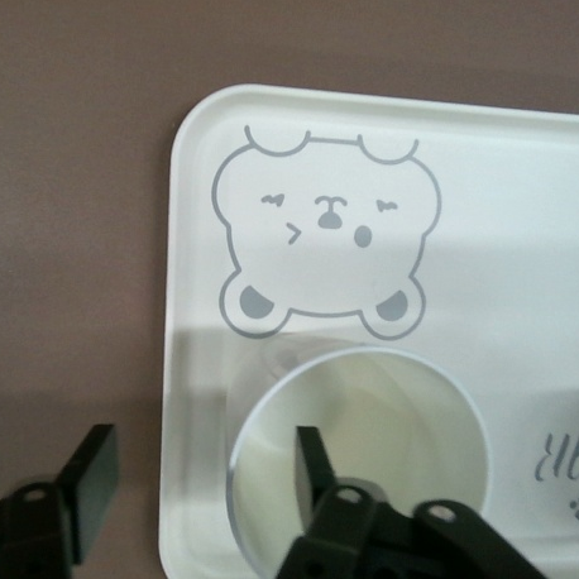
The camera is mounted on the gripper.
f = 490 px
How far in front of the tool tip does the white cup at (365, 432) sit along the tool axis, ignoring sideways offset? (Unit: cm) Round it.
4 cm.
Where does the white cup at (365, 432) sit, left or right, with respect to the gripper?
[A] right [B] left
A
